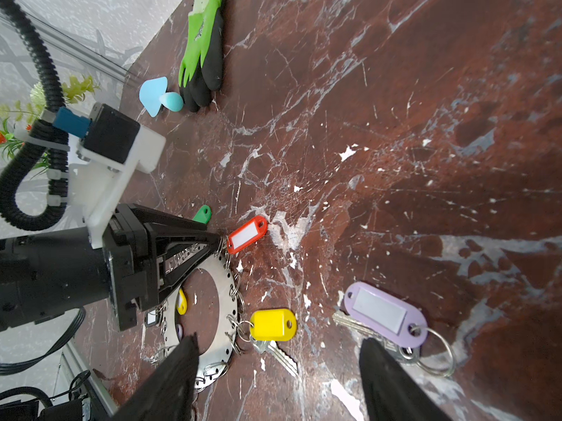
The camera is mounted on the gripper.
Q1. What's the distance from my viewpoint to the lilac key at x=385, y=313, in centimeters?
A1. 14.6

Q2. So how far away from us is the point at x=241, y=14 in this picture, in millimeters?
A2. 322

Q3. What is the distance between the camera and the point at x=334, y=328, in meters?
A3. 0.166

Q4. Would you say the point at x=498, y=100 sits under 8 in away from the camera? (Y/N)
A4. Y

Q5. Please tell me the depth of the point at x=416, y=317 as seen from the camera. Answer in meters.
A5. 0.137

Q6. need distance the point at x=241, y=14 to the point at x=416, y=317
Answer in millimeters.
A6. 382

